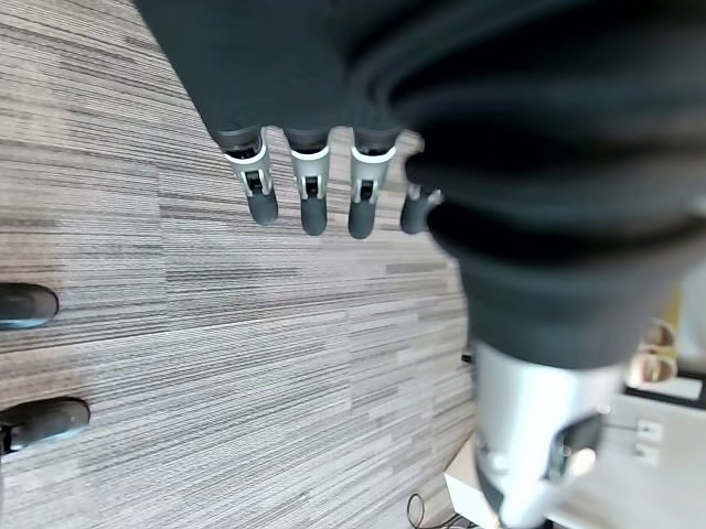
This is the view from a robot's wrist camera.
Operator: What's farther from the viewpoint: the surface at [223, 327] or the surface at [320, 317]?
Options: the surface at [223, 327] | the surface at [320, 317]
Robot: the surface at [320, 317]
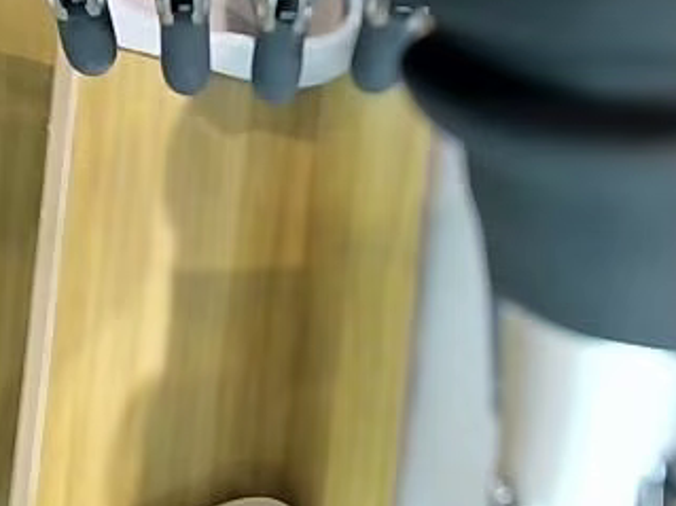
Operator: What's farther from the viewpoint: the surface at [149, 246] or the surface at [333, 140]?
Options: the surface at [333, 140] | the surface at [149, 246]
Robot: the surface at [333, 140]
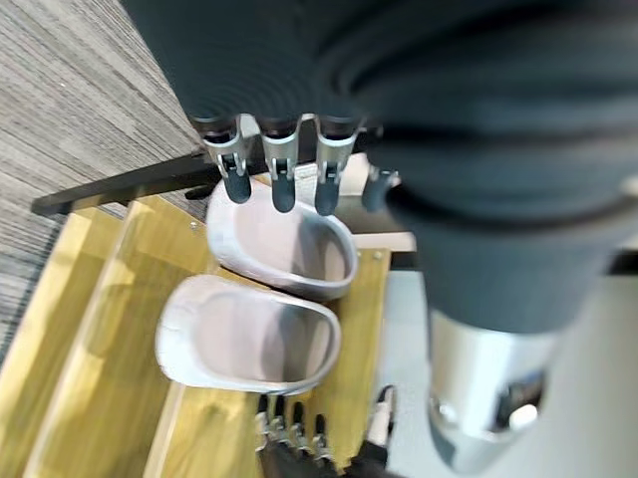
Operator: What's farther from the viewpoint: the surface at [510, 135] or the surface at [440, 316]?
Options: the surface at [440, 316] | the surface at [510, 135]
Robot: the surface at [440, 316]
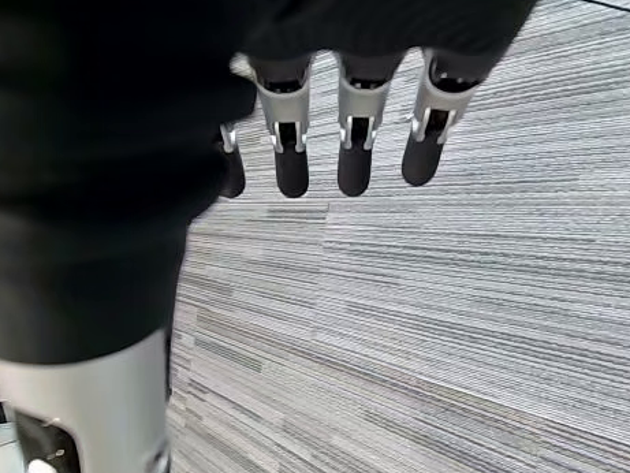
Operator: What's farther from the viewpoint: the surface at [166, 469] or the surface at [506, 235]?
Options: the surface at [166, 469] | the surface at [506, 235]
Robot: the surface at [506, 235]
